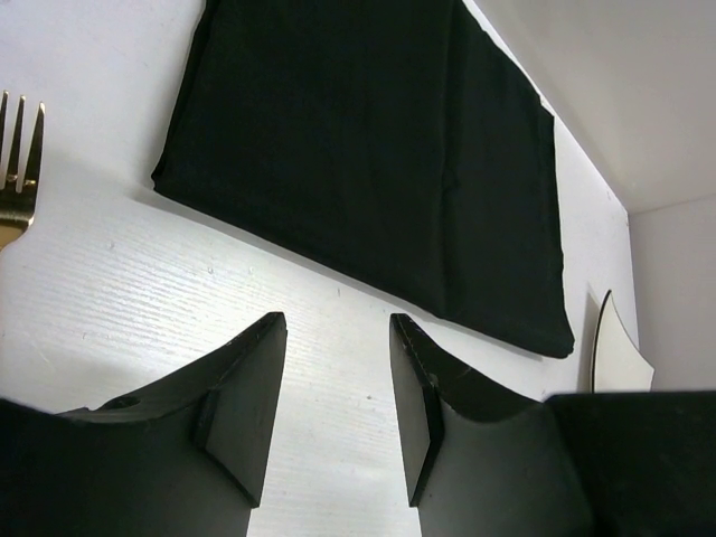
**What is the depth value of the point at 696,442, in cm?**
3.2 centimetres from the camera.

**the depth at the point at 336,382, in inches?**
About 10.8 inches.

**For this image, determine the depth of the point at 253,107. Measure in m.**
About 0.246 metres.

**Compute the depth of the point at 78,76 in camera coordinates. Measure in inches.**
It's about 7.9 inches away.

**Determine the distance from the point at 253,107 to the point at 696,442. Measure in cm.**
Roughly 25.4 centimetres.

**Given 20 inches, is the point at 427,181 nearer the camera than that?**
Yes.

